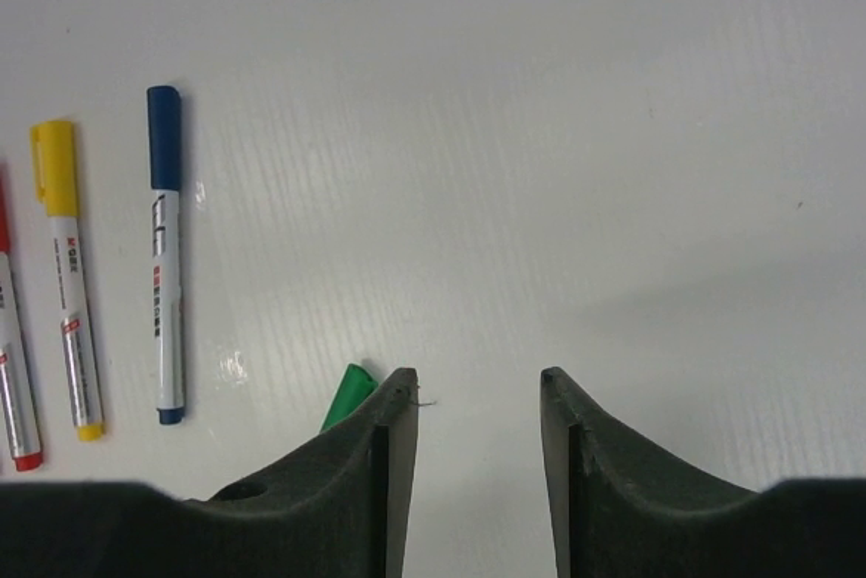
Prompt: Does moving the green pen cap at [359, 383] a short way to the left in the image take it farther from the blue cap at [163, 96]?
Response: no

Prompt: Which way, left or right in the image, would the green pen cap at [359, 383] be shoved if the blue cap at [163, 96] were pushed straight into it?
Response: right

Prompt: Printing this photo line by line beginning at the top, would the blue cap at [163, 96] start printing later than the green pen cap at [359, 383]?
Response: no

